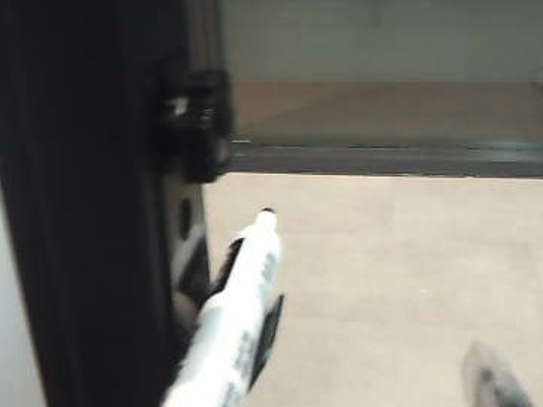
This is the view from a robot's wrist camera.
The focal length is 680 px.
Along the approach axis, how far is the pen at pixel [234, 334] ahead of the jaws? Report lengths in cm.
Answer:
3.2
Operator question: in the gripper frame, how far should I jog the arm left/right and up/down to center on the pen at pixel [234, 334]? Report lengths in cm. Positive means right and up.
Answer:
-0.2, -2.7
